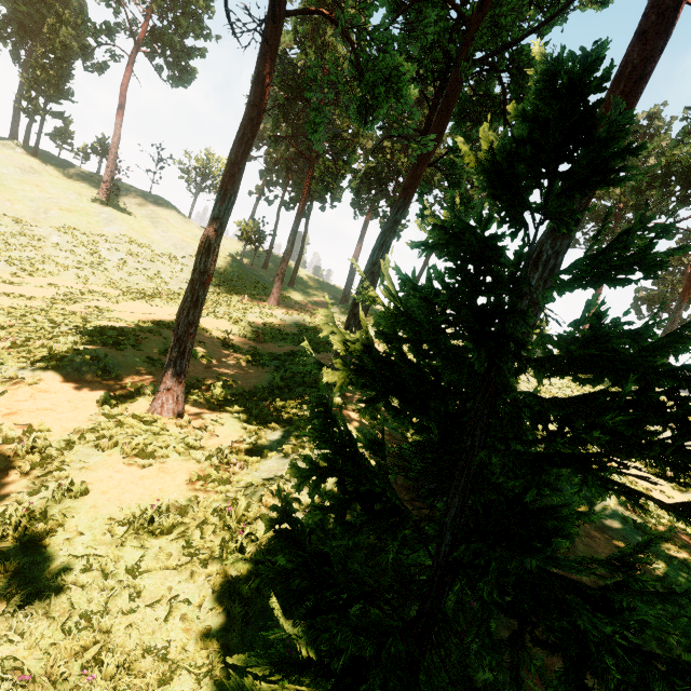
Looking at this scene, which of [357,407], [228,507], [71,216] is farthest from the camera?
[71,216]

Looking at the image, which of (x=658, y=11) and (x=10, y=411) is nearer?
(x=658, y=11)

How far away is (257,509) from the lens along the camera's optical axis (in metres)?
6.04

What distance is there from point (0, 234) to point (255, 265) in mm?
26807

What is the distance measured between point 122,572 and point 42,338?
11.1 metres

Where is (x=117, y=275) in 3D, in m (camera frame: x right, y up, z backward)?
(-18.98, 5.79, -28.72)

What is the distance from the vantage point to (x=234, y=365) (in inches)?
611

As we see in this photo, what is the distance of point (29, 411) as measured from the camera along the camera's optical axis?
812cm

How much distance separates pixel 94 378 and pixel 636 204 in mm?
41750

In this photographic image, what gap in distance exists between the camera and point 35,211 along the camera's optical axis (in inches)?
1191

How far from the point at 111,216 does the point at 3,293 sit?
69.5ft

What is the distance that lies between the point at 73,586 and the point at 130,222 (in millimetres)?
40509

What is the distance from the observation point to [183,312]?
9.18 m

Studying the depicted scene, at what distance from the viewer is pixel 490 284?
6.60 ft

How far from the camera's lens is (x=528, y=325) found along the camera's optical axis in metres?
1.87

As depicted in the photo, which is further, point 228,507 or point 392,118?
point 392,118

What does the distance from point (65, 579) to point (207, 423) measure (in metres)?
5.06

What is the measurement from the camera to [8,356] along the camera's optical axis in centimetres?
1036

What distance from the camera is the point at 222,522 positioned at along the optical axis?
230 inches

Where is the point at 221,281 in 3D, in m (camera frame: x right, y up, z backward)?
(-12.15, 6.32, -33.97)

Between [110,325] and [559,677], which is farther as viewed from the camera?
[110,325]

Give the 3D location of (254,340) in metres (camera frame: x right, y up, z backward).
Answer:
(-5.48, 0.29, -20.77)

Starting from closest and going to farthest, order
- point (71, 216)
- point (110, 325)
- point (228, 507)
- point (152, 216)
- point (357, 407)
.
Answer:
point (228, 507) < point (357, 407) < point (110, 325) < point (71, 216) < point (152, 216)
